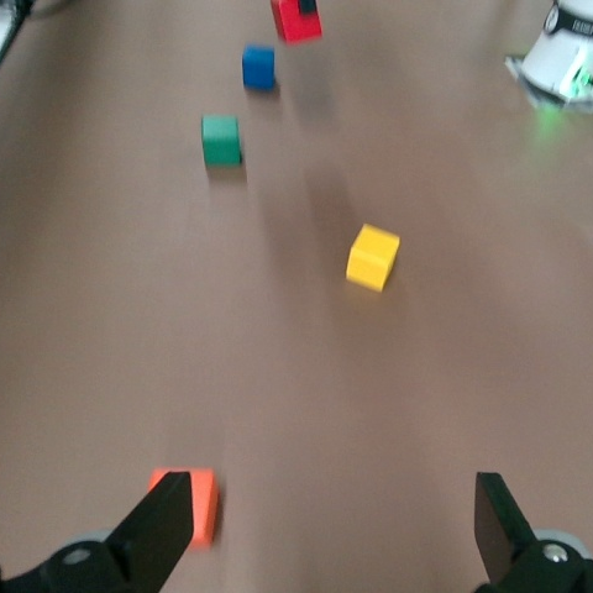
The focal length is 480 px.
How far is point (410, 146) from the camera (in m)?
0.815
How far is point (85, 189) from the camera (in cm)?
63.6
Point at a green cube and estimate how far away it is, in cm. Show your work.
Pixel: (220, 129)
Edge pixels: (219, 115), (223, 166)
Span in pixels = √((223 − 219)² + (166 − 115)²) = 51 px
Real span ≈ 7.1 cm
Depth = focal length × real span / span in pixels = 480 × 7.1 / 51 = 66.8 cm
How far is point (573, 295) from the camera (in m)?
0.661
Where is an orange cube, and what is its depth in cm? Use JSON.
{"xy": [204, 481], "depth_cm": 40.2}
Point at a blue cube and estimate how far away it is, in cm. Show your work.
Pixel: (258, 56)
Edge pixels: (242, 67), (273, 67)
Span in pixels = 273 − 242 = 31 px
Real span ≈ 5.2 cm
Depth = focal length × real span / span in pixels = 480 × 5.2 / 31 = 80.5 cm
